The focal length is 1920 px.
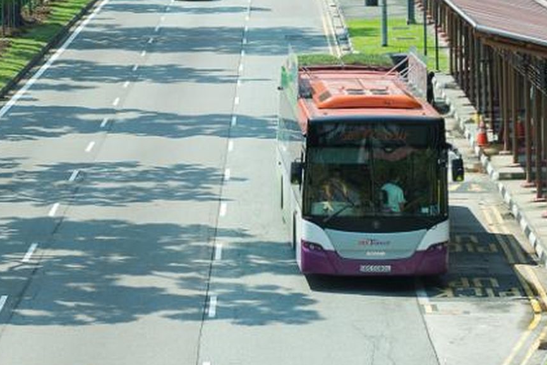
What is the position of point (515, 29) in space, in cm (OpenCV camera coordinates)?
(412, -261, 3267)

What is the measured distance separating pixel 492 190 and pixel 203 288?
10.7 m

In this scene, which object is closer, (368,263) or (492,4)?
(368,263)

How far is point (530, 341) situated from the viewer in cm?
2797

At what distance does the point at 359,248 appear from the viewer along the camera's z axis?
3132 centimetres

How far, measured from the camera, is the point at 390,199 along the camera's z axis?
1233 inches

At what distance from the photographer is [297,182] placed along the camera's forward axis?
103ft

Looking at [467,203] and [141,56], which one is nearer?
[467,203]

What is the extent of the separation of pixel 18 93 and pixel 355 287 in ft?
90.5

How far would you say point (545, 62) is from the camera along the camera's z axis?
118 ft

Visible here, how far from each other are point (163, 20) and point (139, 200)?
38.4 m

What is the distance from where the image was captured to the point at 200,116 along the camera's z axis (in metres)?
52.8

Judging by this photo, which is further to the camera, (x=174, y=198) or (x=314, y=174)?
(x=174, y=198)

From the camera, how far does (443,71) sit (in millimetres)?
60062

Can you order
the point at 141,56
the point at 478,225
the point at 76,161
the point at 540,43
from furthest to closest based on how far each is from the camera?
the point at 141,56 → the point at 76,161 → the point at 478,225 → the point at 540,43

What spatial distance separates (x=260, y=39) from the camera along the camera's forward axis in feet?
233

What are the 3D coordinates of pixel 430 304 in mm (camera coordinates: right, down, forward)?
(2522, 1954, 30851)

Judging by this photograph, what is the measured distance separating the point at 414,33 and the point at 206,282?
128 feet

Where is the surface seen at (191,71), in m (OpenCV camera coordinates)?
(-2.67, -3.61, 62.19)

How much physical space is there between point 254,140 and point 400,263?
57.7 feet

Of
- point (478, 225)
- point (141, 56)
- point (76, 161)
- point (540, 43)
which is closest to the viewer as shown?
point (540, 43)

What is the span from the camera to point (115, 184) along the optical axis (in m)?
42.2

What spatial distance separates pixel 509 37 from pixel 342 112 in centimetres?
308
